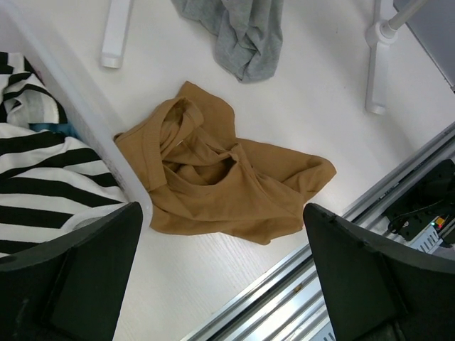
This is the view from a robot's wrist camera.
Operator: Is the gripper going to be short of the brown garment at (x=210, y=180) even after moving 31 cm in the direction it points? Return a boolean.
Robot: False
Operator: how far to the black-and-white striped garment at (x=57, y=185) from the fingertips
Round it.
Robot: 26 cm.
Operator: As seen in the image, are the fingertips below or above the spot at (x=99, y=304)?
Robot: Above.
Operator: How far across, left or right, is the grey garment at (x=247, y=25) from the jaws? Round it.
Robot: Right: 3 cm.
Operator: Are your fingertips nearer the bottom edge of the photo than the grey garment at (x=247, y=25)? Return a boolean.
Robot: True.
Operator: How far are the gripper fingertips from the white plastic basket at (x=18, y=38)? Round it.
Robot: 38 cm.
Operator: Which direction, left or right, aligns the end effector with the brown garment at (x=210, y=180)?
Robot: Left.
